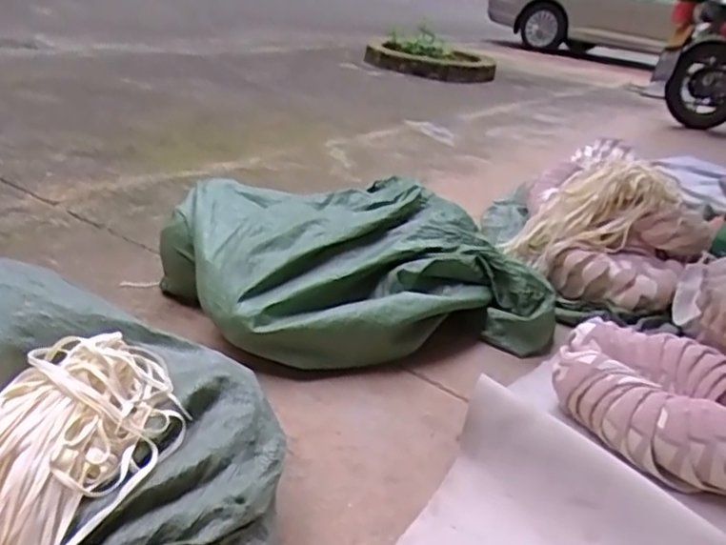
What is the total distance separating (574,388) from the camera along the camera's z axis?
120.5cm

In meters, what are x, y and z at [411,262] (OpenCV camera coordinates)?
(0.108, -0.022, 1.437)

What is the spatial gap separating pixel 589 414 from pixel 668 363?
0.730ft

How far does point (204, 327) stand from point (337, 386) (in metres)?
0.33

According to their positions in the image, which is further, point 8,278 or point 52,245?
point 52,245

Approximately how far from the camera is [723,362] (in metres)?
1.24

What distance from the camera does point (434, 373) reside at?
132.0 cm

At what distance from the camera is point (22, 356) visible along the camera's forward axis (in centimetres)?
72.9

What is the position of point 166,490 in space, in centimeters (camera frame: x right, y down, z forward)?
(-21.5, 23.8, 70.3)

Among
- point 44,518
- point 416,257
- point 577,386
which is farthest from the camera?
point 416,257

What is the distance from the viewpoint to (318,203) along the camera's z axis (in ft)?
4.96

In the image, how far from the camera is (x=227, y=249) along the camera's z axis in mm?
1301

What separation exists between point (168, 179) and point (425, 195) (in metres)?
1.11

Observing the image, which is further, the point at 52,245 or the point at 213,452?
the point at 52,245

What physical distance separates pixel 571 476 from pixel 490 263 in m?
0.62

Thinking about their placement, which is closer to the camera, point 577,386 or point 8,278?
point 8,278

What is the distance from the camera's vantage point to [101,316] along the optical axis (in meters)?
0.83

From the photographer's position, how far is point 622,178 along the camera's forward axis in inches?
68.22

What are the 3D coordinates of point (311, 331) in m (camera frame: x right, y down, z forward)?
(-0.099, 0.112, 1.225)

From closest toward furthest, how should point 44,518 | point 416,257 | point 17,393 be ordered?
1. point 44,518
2. point 17,393
3. point 416,257

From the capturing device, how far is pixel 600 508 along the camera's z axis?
96.7 cm

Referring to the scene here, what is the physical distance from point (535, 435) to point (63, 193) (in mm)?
1722

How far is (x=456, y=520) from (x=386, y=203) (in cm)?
82.3
